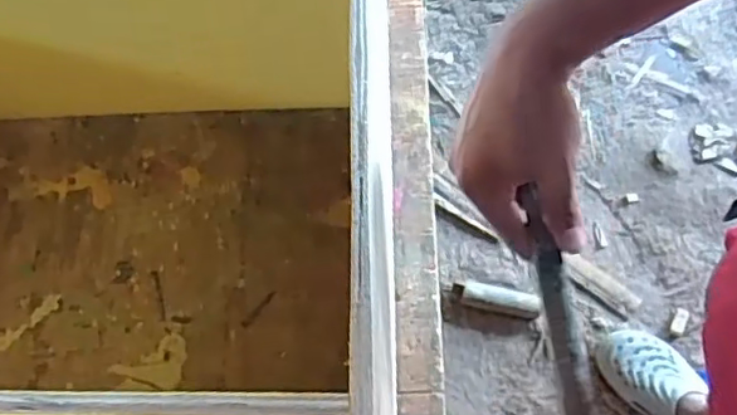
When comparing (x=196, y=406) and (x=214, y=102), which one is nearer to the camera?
(x=196, y=406)

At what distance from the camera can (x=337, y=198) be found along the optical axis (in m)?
0.650

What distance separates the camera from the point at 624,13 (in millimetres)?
454

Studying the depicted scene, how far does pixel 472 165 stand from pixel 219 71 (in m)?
0.249

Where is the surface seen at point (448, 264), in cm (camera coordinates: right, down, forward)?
(15.5, 11.1, 147.4)

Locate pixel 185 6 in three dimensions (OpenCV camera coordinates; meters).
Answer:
(-0.135, -0.148, 0.527)

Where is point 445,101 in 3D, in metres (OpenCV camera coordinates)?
(0.164, -0.230, 1.588)

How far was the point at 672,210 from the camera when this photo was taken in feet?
4.982

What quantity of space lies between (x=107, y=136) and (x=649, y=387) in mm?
1063

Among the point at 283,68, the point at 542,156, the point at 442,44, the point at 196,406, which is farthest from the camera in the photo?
the point at 442,44

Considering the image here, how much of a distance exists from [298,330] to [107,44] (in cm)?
28.1

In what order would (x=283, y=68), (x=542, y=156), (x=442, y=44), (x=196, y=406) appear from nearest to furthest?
(x=196, y=406) → (x=542, y=156) → (x=283, y=68) → (x=442, y=44)

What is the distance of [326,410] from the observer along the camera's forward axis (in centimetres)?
39.0

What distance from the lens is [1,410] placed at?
40.4 cm

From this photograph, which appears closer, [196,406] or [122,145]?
[196,406]

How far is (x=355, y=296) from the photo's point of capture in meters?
0.408

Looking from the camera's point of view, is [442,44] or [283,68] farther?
[442,44]

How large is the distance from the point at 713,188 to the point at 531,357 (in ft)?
1.666

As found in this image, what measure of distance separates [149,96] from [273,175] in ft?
0.448

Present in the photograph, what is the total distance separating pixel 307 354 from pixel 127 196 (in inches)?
8.82

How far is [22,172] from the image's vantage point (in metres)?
0.686

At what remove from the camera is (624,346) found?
140.3 centimetres

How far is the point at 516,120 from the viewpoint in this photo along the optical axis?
47.3cm
